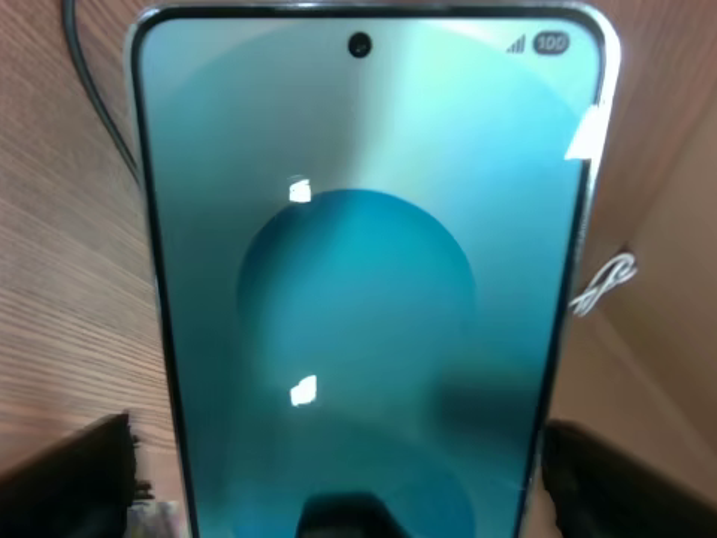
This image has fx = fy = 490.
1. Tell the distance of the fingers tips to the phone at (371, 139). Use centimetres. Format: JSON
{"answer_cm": 5.8}
